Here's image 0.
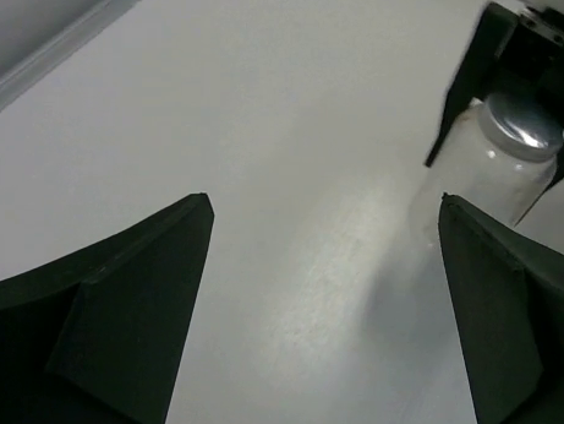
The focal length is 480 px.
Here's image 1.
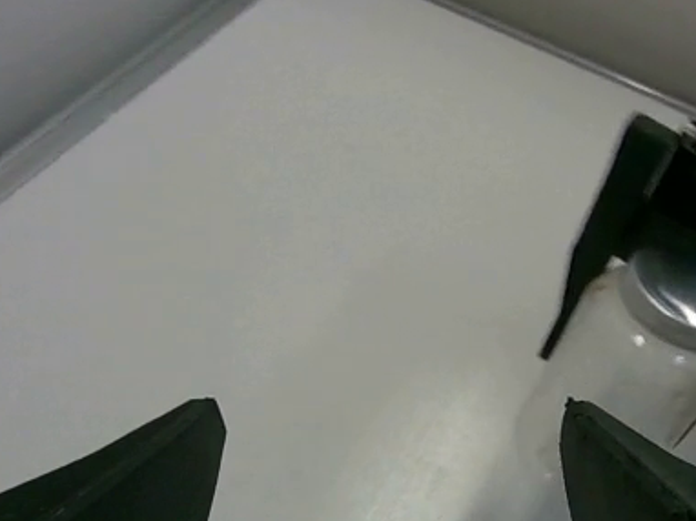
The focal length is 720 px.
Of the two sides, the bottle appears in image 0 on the right.
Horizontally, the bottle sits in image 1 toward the right.
